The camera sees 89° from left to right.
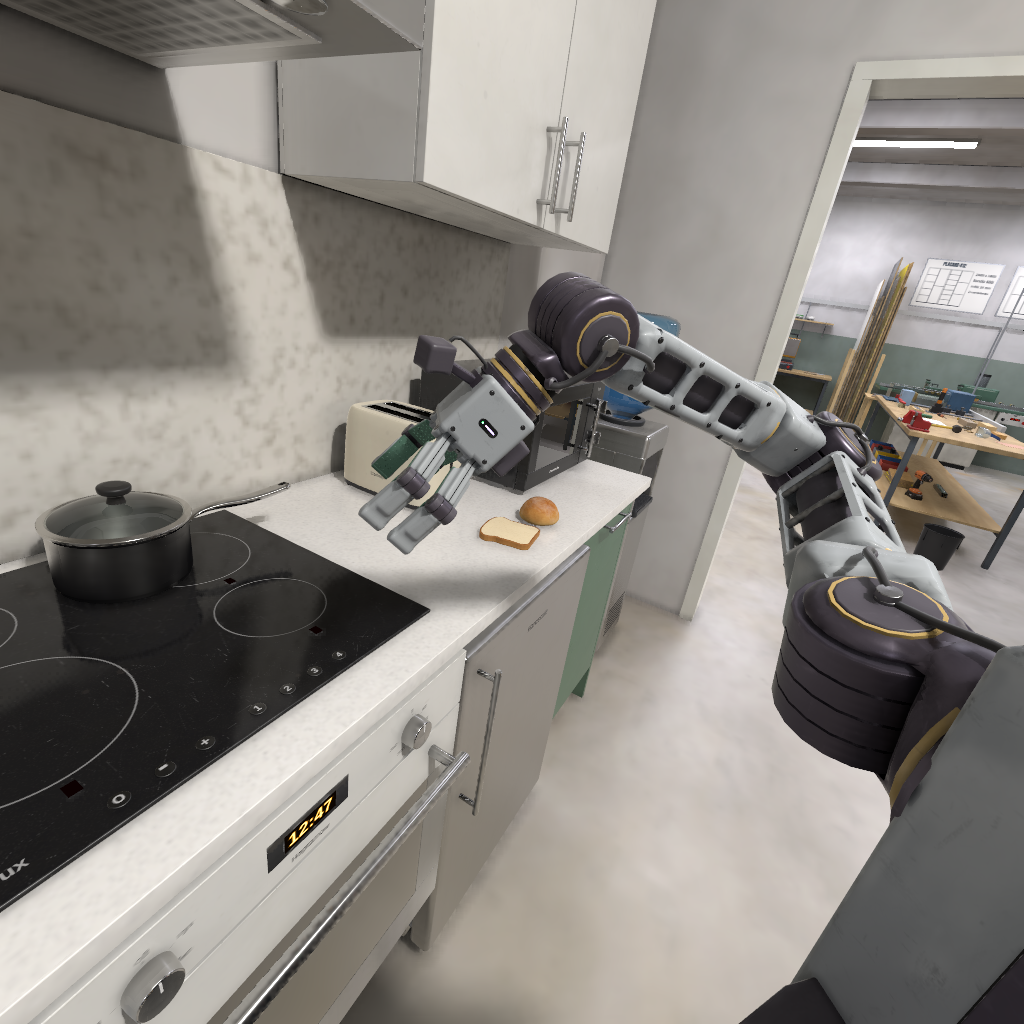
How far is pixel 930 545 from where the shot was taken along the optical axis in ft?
11.998

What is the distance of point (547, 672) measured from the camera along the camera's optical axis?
1271 mm

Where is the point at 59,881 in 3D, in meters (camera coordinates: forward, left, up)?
(0.412, 0.359, -0.293)

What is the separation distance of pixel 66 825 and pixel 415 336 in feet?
3.981

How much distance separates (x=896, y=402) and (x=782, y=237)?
4840 mm

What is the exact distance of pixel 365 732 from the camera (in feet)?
2.079

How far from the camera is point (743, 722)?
1.997 meters

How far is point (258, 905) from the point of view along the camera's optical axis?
1.783 ft

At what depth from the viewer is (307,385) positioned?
3.754 ft

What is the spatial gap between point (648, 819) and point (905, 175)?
7525mm

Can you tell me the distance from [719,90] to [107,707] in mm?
2591

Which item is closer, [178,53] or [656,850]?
[178,53]

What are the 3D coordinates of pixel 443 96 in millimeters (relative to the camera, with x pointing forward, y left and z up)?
(793, 105, 634)

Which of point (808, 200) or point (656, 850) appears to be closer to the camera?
point (656, 850)

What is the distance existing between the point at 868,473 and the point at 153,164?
1073 millimetres

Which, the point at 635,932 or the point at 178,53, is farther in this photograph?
the point at 635,932

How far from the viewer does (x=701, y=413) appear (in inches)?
20.49

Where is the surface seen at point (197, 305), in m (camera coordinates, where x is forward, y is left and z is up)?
(0.895, 0.542, 0.356)

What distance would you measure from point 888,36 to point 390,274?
187.5 centimetres

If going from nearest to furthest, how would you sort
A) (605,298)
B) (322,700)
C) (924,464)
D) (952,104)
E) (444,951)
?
(605,298), (322,700), (444,951), (952,104), (924,464)

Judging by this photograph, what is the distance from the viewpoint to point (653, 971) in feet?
3.941

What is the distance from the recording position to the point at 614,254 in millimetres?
2310

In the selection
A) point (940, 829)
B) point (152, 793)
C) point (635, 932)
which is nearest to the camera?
point (940, 829)
